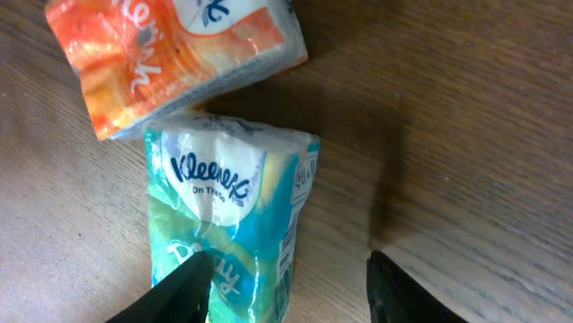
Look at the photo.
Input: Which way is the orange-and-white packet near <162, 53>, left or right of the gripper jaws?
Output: left
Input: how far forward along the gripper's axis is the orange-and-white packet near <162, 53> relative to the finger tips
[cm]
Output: 1.7
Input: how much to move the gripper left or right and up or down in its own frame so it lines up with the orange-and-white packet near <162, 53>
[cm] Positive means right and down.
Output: -3.5, -6.4
